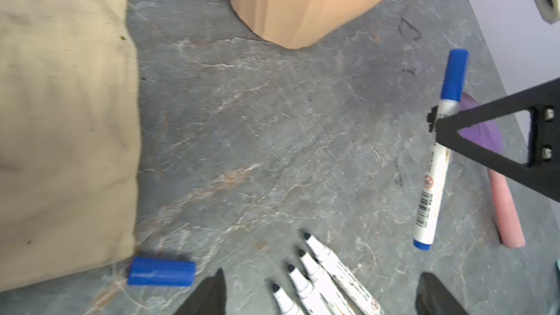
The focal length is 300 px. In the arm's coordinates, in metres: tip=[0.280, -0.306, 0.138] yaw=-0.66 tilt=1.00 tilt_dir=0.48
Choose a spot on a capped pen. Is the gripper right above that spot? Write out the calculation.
Capped pen: at (429, 190)
Spot straight below the gripper: (205, 278)
Offset right in the image: about 0.127 m
Offset up in the image: about 0.053 m
Image right, in the arm's axes = (cos(yaw), sin(yaw)) = (cos(-0.66), sin(-0.66)) = (0.790, -0.613)
Image up, in the arm's axes = (-sin(yaw), cos(yaw)) = (0.613, 0.790)
Move = offset right * image right + offset up * image up = 0.127 * (0.790, -0.613) + 0.053 * (0.613, 0.790) = (0.133, -0.036) m
New position = tip + move = (0.280, -0.306) + (0.133, -0.036) = (0.413, -0.342) m
Distance to move = sqrt(0.133^2 + (-0.036)^2) = 0.138 m
Lined up (within 0.02 m)? 0.138 >= 0.02, so no
